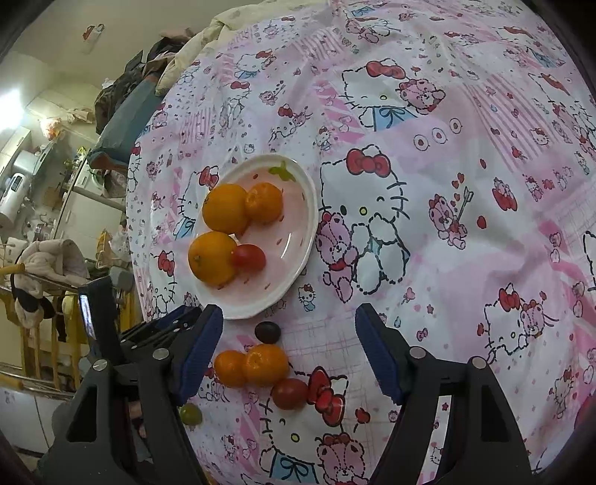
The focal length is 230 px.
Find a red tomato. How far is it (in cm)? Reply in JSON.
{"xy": [247, 256], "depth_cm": 23.1}
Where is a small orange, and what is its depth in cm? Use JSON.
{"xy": [228, 364], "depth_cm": 19.9}
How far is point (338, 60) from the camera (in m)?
0.260
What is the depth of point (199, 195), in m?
0.352
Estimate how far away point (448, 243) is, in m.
0.153
